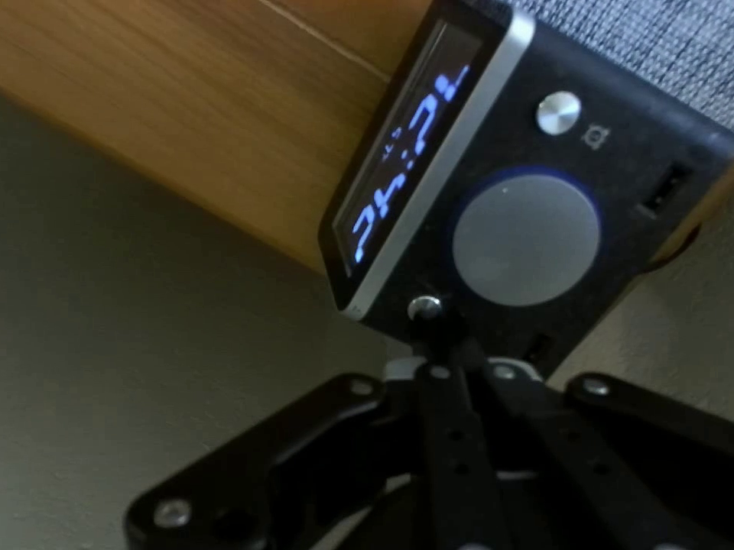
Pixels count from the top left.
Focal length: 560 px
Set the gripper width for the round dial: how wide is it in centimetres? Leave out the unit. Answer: 3.9
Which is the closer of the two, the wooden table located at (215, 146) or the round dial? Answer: round dial
